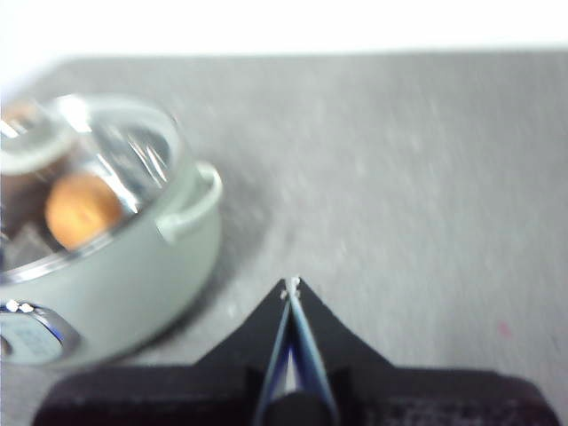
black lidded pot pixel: No black lidded pot visible
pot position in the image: (106,258)
